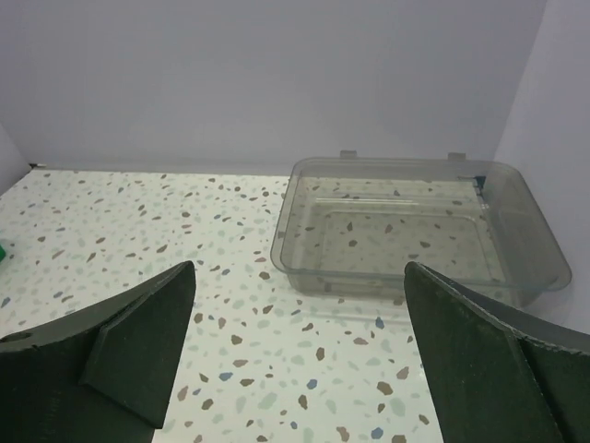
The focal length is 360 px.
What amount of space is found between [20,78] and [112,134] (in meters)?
0.217

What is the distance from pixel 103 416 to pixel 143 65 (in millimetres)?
833

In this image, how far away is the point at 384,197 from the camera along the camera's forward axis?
76.8 cm

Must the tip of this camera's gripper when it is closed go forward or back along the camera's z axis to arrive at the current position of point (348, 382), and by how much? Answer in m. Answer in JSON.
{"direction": "forward", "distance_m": 0.338}

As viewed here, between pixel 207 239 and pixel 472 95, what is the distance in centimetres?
59.1

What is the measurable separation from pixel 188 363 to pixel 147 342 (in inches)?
18.20

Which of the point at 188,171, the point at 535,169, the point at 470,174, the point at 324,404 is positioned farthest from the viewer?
the point at 188,171

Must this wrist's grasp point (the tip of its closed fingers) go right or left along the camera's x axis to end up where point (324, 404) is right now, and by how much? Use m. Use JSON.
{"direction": "right", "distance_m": 0.029}

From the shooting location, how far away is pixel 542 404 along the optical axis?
6.5 centimetres

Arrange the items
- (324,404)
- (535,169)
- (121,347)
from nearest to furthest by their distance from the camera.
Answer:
1. (121,347)
2. (324,404)
3. (535,169)

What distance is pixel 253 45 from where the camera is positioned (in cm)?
70.1

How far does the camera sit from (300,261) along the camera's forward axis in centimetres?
65.2

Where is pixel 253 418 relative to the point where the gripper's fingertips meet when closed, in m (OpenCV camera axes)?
(-0.062, 0.226, 0.310)

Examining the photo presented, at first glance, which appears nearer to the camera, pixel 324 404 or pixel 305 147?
pixel 324 404

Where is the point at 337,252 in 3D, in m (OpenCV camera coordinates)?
(0.065, 0.046, 0.664)

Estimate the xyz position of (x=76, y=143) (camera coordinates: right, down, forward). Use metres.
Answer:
(-0.583, -0.215, 0.924)

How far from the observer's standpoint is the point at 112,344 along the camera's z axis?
85mm

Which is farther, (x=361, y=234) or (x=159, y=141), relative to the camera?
(x=159, y=141)

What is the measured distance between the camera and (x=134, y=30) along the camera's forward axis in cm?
71.3

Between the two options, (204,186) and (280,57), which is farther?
(204,186)

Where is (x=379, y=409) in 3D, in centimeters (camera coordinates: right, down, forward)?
(9.8, 23.2, 45.9)

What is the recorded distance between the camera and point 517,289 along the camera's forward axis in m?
0.496

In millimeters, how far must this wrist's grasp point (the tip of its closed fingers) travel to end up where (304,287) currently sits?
429

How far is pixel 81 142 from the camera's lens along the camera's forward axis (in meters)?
0.919

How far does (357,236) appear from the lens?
690 millimetres

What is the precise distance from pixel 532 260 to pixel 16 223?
39.61 inches
